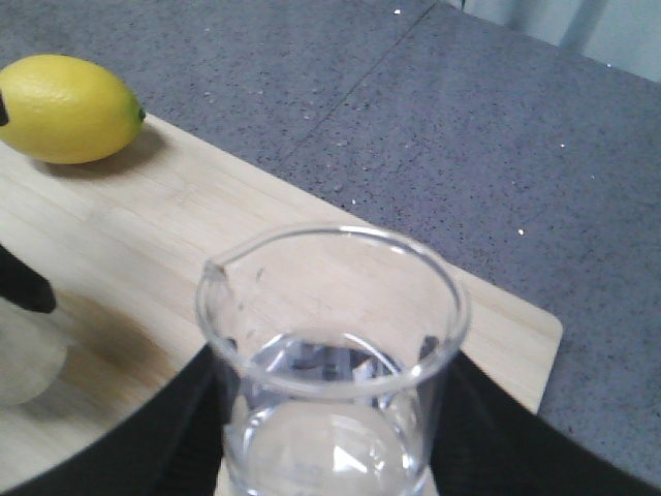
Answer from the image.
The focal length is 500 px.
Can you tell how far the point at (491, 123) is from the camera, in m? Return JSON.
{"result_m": 0.434}

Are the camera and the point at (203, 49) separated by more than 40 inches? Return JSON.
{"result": false}

